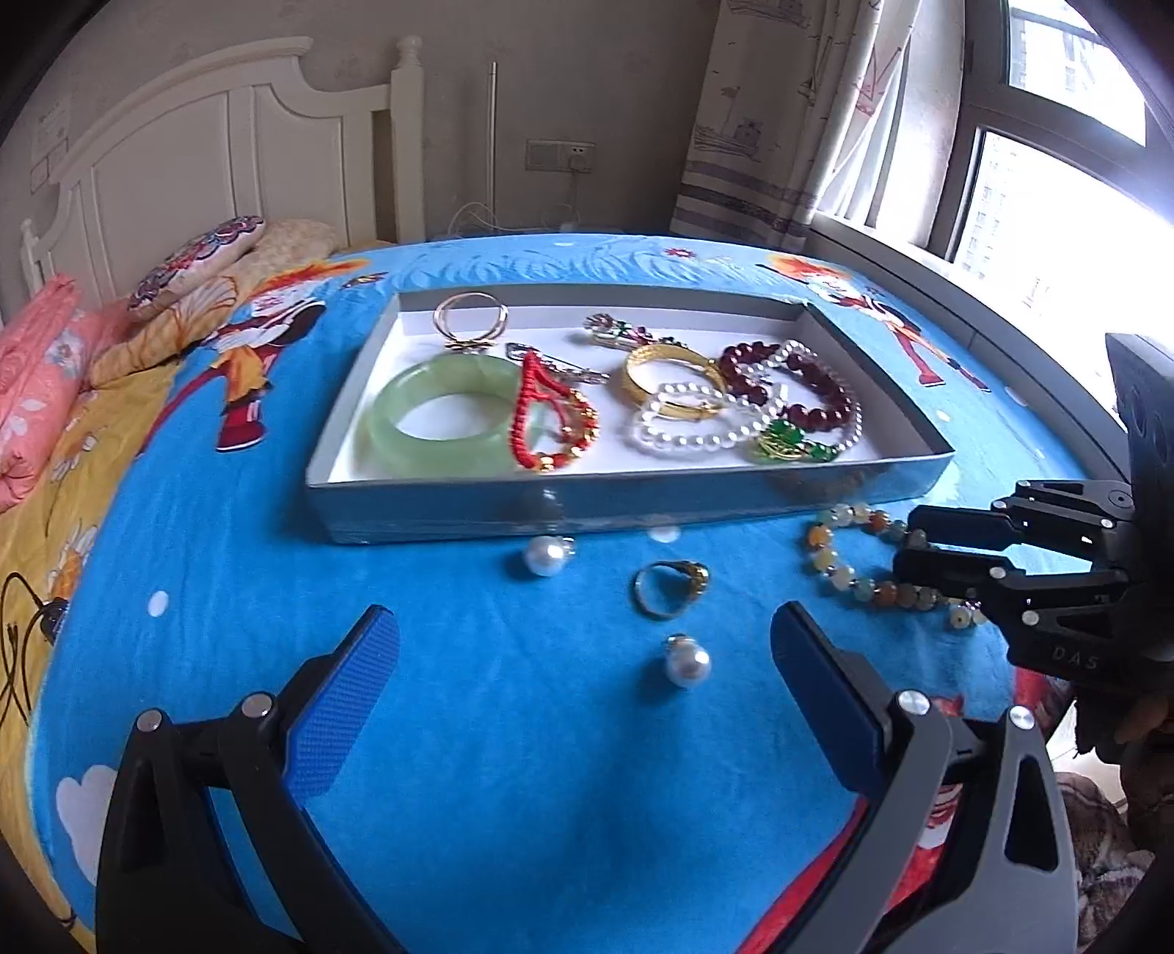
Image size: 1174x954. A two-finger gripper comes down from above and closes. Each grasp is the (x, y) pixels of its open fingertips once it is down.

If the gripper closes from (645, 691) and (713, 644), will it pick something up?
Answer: Yes

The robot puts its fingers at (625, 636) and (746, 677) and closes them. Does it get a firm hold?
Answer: Yes

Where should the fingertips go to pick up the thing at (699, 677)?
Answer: [[638, 700], [715, 635]]

